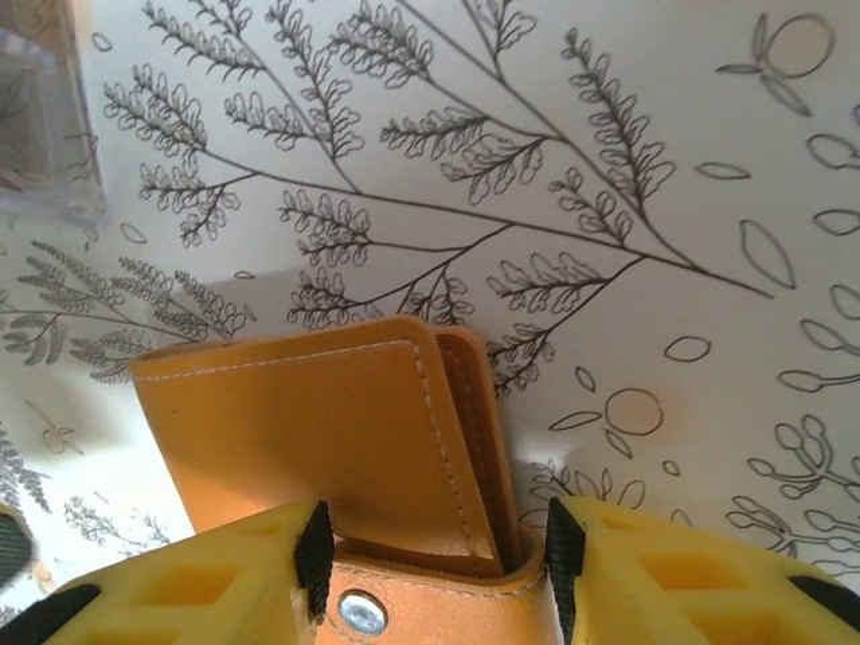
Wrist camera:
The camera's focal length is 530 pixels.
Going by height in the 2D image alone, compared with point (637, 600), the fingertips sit higher.
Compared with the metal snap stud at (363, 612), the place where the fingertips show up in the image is higher.
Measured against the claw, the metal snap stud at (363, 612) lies left.
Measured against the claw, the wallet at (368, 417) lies left.
